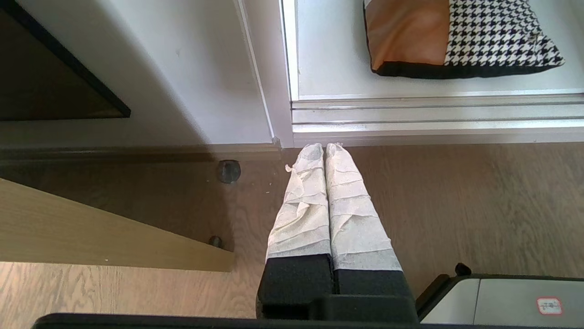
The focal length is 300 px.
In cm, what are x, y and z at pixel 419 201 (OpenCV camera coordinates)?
(31.6, 7.8, 73.9)

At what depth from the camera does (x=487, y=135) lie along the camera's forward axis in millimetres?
748

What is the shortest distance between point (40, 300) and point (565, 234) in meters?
1.242

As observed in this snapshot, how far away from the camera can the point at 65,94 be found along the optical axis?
49.0 centimetres

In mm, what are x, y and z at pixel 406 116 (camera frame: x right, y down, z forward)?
(285, -132, 741)

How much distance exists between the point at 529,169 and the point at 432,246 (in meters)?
0.336

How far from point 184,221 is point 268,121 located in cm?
33.3

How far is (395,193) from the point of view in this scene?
0.748m

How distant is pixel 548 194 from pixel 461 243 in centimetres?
26.0

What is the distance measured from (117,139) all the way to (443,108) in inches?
31.15

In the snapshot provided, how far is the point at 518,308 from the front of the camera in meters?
0.429

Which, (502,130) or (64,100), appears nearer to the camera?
(64,100)

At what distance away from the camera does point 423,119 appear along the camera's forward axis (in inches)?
28.98

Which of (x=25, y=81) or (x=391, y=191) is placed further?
(x=391, y=191)

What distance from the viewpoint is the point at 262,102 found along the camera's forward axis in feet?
1.866

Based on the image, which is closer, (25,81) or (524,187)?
(25,81)

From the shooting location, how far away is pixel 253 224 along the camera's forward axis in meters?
0.734

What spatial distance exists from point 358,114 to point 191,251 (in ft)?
1.679

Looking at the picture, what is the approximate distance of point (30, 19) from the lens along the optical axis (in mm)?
365

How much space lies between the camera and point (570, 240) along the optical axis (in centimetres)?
69.5

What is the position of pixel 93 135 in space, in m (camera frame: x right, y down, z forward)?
(-0.448, -0.076, 0.667)
